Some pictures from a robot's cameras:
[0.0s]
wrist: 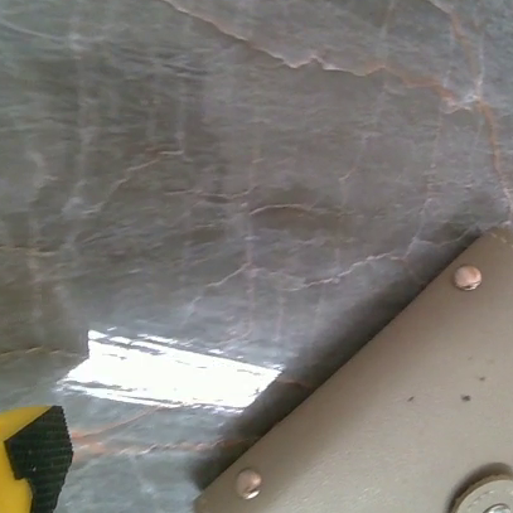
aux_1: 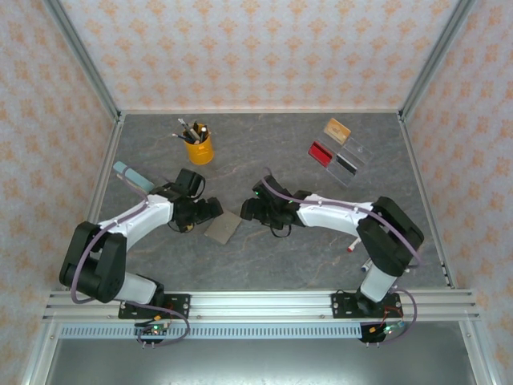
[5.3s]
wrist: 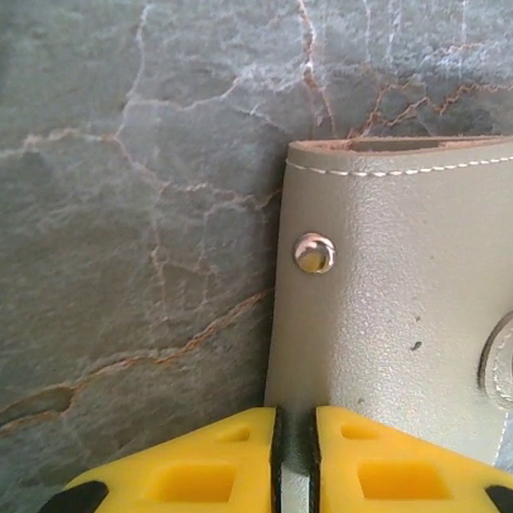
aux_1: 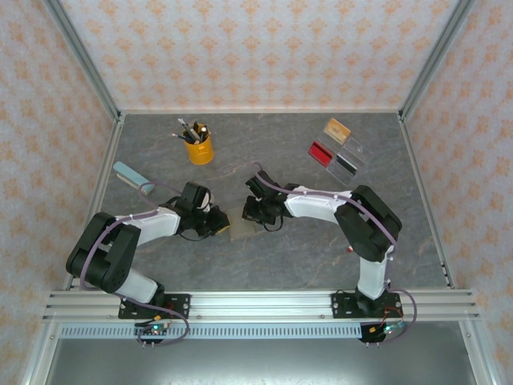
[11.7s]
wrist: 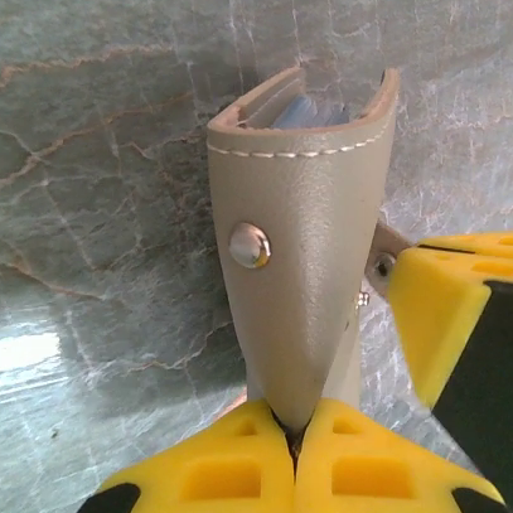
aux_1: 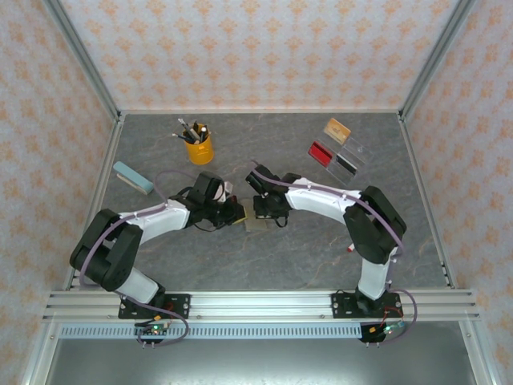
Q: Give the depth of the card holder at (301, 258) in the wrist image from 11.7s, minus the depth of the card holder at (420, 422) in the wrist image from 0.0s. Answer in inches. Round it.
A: -2
